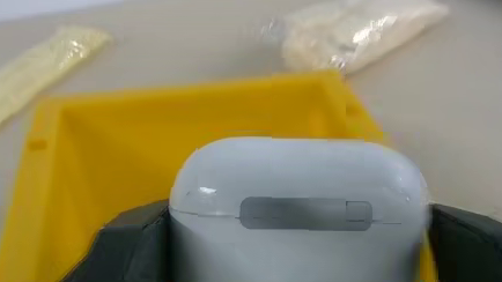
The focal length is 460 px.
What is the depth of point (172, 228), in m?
0.09
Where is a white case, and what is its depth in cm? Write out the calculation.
Position in the image: (297, 238)
Edges: (171, 240), (418, 249)
Apparent size = √((418 − 171)² + (249 − 240)²) = 247 px
Real size ≈ 4.8 cm
Depth = focal length × real size / apparent size = 460 × 4.8 / 247 = 8.9 cm
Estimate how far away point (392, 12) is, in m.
0.38
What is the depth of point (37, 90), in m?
0.34
